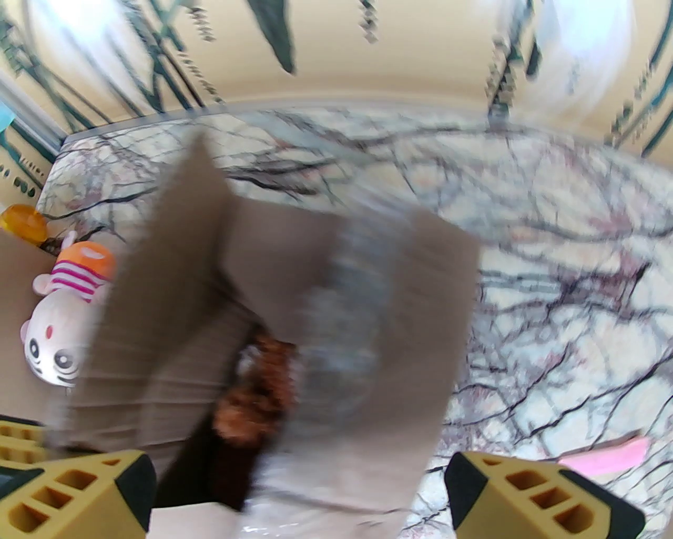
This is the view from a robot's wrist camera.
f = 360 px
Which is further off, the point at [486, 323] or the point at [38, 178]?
The point at [38, 178]

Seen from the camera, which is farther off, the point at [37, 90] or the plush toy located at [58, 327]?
The point at [37, 90]

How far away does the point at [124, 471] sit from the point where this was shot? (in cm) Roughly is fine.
7 cm

